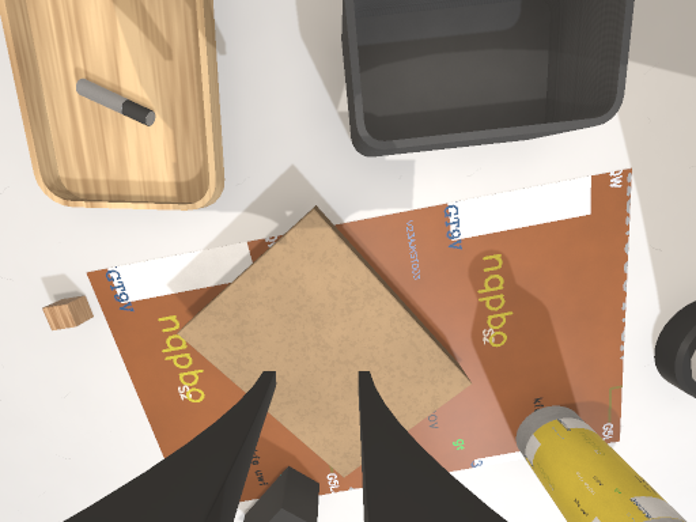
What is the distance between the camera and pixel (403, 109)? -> 215 millimeters.
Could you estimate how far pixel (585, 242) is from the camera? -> 246 millimeters.
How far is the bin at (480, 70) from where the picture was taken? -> 210 millimeters.
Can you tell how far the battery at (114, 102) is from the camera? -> 198 millimeters.
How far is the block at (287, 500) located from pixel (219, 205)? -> 245 millimeters.
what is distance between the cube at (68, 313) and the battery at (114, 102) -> 151 millimeters.
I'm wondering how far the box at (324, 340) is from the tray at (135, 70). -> 218 millimeters.
